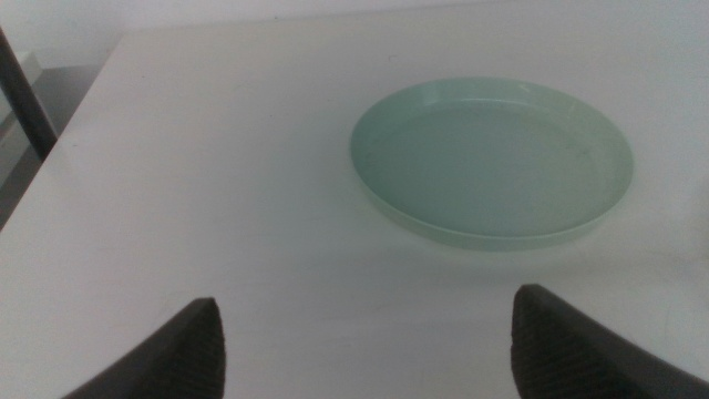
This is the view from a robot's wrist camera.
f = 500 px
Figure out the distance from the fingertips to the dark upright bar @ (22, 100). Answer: 383 millimetres.
